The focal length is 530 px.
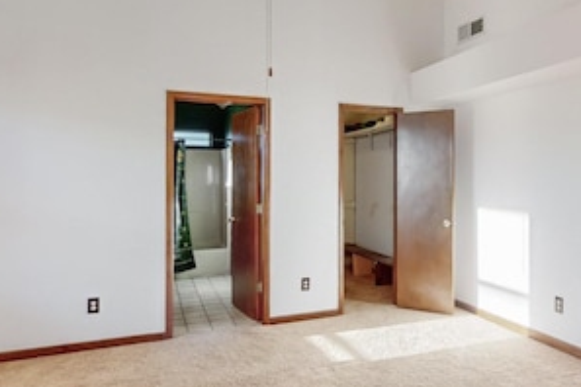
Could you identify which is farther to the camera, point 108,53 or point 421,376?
point 108,53

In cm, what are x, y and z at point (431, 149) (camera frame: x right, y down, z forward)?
(144, -45, 517)

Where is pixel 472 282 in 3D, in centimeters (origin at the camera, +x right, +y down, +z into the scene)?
(184, 89, 511)

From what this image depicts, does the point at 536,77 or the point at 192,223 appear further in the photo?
the point at 192,223

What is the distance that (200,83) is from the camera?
481cm

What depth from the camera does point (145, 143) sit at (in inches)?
186

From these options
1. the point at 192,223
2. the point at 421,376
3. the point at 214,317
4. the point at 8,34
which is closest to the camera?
the point at 421,376

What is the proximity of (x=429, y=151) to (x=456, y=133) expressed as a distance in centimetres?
35

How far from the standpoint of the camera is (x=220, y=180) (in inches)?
329

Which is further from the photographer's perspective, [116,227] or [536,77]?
[116,227]

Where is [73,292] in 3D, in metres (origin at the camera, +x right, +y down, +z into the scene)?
(-1.66, 0.77, 4.60)

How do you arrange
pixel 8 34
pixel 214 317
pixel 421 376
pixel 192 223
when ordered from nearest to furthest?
1. pixel 421 376
2. pixel 8 34
3. pixel 214 317
4. pixel 192 223

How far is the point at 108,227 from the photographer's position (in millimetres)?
4664

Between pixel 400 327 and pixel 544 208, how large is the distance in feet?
5.52

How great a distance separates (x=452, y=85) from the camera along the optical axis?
4.63 m

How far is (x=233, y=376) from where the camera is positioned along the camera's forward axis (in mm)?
3829

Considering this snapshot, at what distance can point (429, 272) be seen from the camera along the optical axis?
5.25 m

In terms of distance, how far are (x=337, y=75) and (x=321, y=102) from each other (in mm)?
326

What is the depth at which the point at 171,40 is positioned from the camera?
4733 millimetres

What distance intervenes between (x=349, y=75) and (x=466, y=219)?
74.1 inches

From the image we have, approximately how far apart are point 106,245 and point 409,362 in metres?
2.61

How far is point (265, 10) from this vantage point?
16.2 feet

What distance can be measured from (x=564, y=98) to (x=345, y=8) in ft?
7.73
